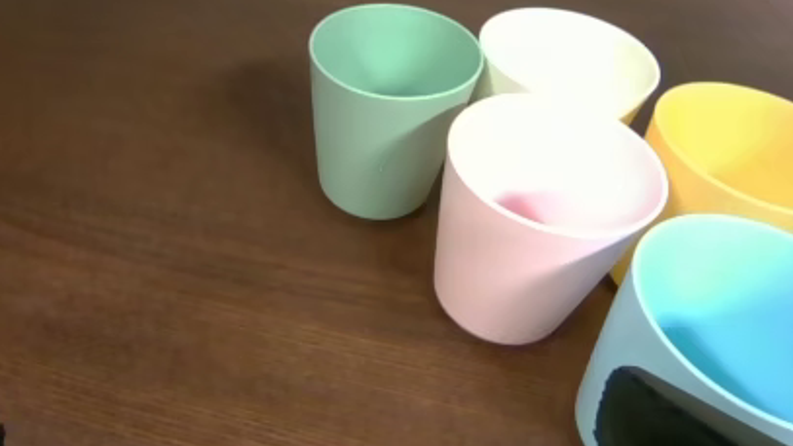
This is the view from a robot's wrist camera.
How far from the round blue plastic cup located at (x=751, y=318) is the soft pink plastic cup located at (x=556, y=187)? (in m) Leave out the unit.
0.08

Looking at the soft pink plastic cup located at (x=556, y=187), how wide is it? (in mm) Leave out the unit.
98

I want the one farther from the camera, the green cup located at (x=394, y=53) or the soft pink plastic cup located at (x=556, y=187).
green cup

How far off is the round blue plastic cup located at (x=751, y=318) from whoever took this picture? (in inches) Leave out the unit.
9

